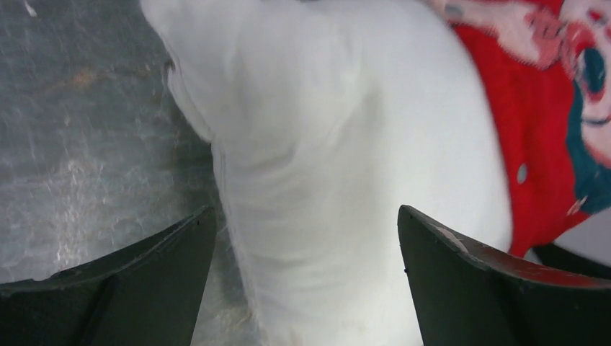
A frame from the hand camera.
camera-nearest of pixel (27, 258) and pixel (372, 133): pixel (372, 133)
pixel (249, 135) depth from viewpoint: 0.191 meters
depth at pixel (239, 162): 0.200 meters
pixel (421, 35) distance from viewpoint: 0.211 meters
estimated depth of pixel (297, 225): 0.193 meters
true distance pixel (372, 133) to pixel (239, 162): 0.086 meters
